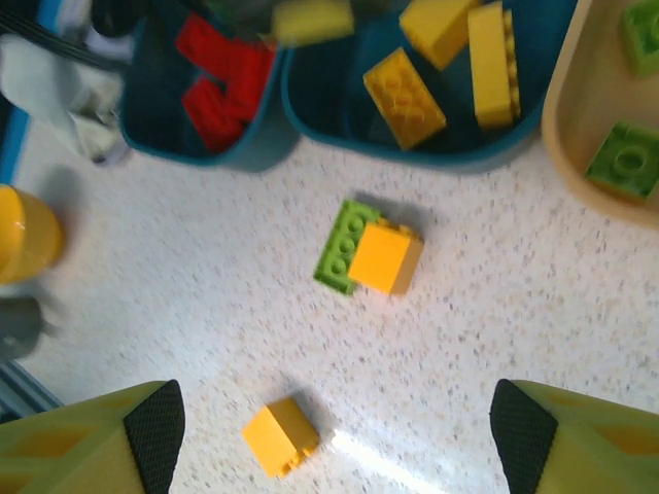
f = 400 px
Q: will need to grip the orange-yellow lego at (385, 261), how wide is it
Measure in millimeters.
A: 41mm
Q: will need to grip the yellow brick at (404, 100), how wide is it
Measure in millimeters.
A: 32mm
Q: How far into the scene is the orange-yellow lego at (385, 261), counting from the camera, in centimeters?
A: 25.1cm
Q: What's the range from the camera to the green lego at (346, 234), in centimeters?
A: 29.2cm
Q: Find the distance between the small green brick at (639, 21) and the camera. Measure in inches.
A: 8.2in
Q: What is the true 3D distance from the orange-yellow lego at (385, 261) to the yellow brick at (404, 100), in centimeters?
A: 10.9cm
